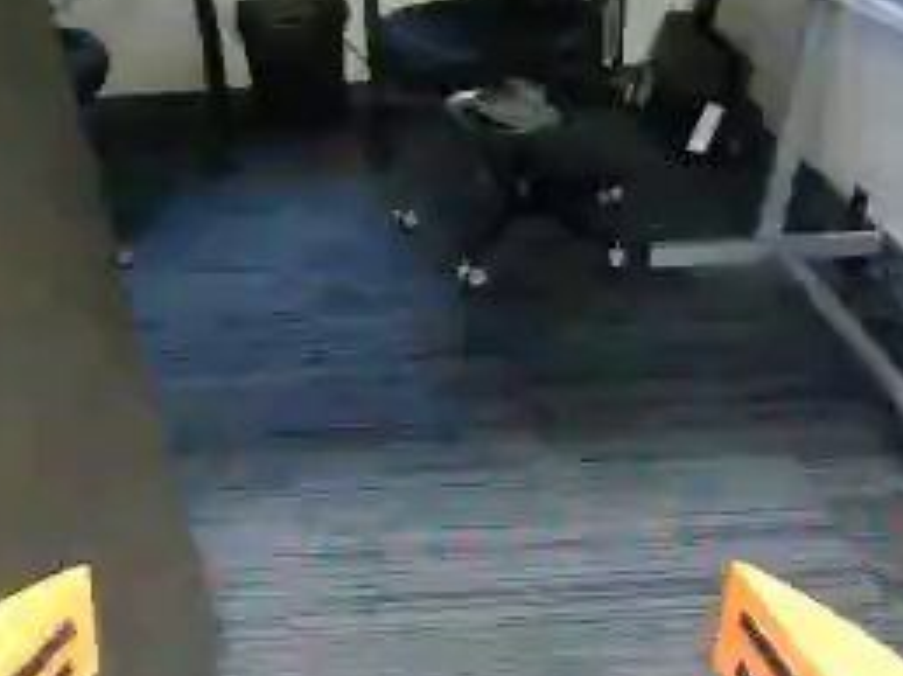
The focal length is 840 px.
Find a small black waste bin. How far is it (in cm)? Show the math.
Position in the image: (292, 33)
Opposite edges: (250, 61), (341, 61)
Size in the image = 341 - 250 = 91 px
True size ≈ 30.3 cm
Depth = focal length · true size / size in the image = 840 · 30.3 / 91 = 279.7 cm
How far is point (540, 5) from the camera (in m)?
1.936
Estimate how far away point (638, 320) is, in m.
1.867
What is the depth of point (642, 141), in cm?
266.9
